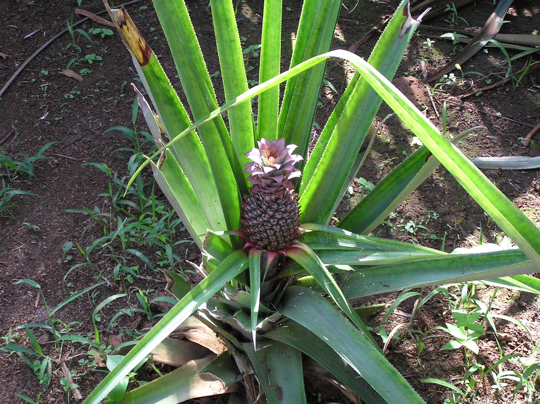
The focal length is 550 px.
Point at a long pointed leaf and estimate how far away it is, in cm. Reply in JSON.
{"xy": [171, 116], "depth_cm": 81.5}
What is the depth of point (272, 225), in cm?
82.3
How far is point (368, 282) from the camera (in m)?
0.845
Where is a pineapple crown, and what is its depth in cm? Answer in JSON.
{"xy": [272, 167], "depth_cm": 79.0}
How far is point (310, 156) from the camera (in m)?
0.932
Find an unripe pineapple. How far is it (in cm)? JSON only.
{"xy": [271, 196], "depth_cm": 81.4}
